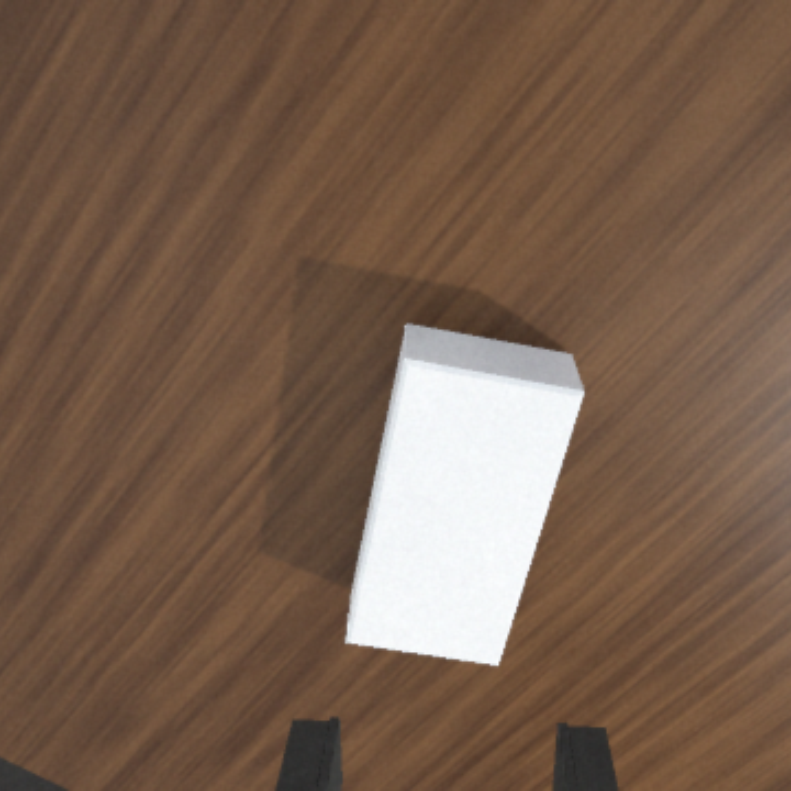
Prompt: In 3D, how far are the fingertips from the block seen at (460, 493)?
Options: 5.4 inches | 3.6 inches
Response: 3.6 inches

